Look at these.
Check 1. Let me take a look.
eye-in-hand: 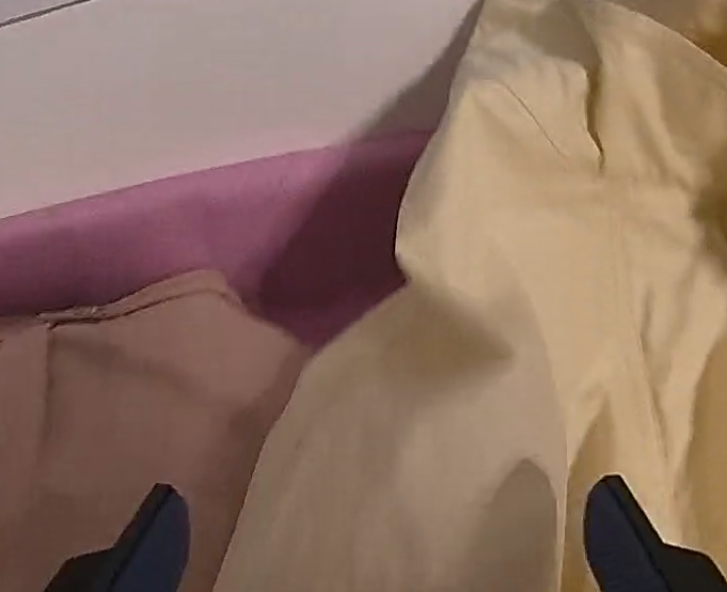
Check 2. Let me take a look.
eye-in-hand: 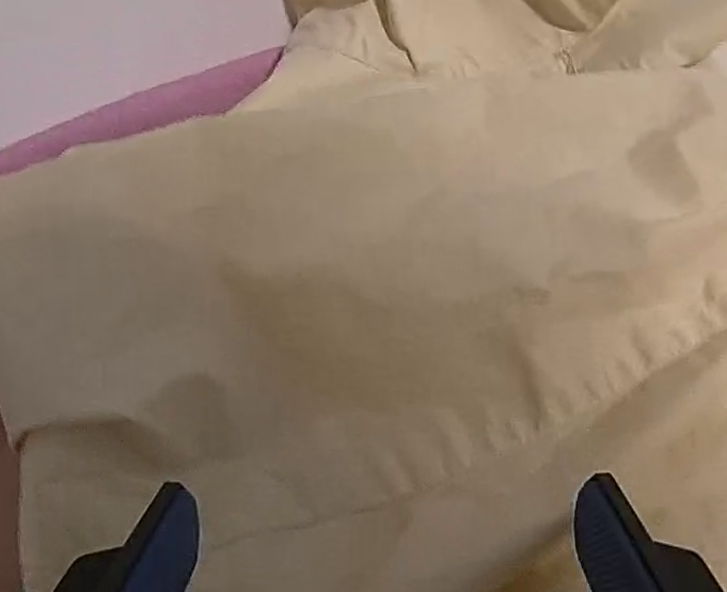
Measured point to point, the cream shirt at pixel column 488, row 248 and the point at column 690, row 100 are 10 cm apart.
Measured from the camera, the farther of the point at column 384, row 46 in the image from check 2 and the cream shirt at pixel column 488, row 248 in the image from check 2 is the point at column 384, row 46 in the image from check 2.
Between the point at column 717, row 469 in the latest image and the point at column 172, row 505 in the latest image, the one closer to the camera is the point at column 172, row 505 in the latest image.
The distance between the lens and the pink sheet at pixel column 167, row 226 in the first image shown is 35 cm.
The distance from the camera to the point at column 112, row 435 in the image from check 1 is 22 cm.
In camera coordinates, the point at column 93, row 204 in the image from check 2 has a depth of 17 cm.
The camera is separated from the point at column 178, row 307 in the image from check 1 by 28 cm.
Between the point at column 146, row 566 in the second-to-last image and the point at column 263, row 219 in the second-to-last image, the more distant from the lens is the point at column 263, row 219 in the second-to-last image.
